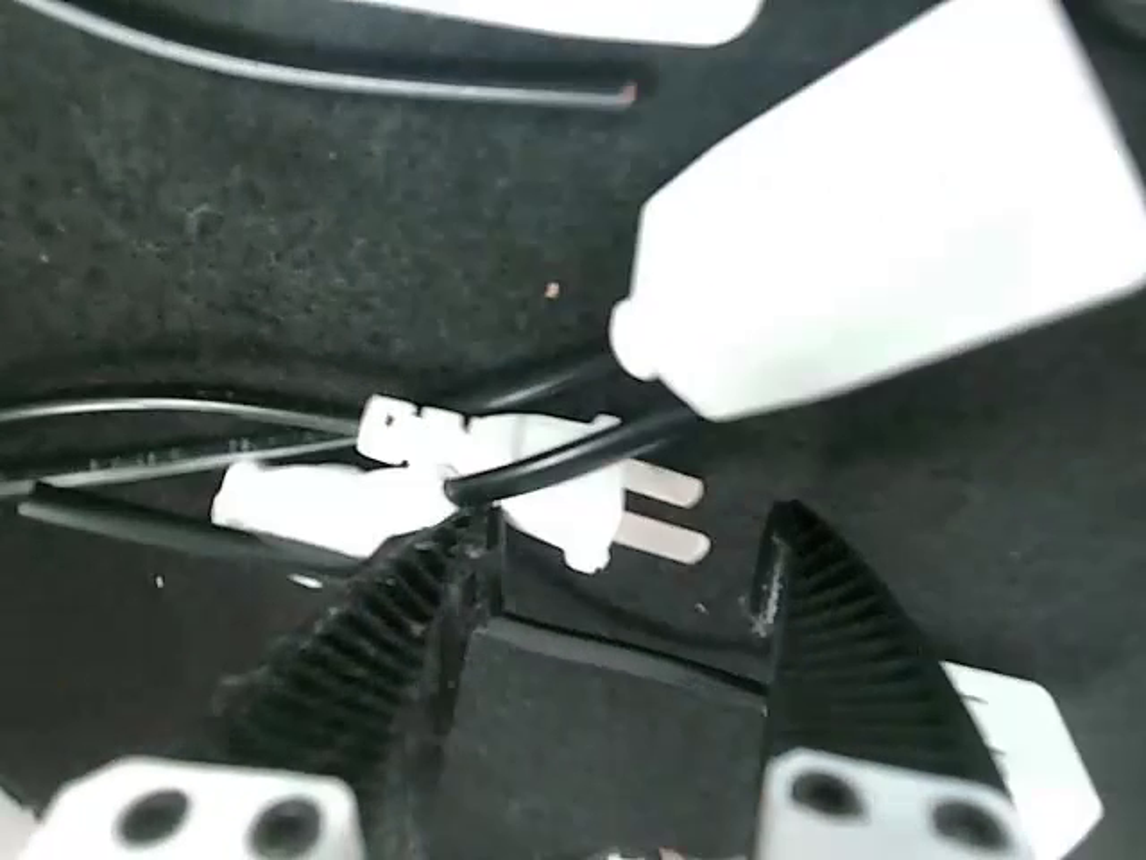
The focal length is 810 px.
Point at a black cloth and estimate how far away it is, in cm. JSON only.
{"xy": [213, 233], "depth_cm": 11.0}
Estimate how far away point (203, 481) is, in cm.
13.7
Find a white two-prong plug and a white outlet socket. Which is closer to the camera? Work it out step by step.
White two-prong plug: at (564, 518), depth ≈ 12.7 cm
White outlet socket: at (897, 233), depth ≈ 7.9 cm
Comparison: 7.9 < 12.7
Closer: white outlet socket
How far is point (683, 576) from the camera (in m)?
0.151
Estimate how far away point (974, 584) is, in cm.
15.2
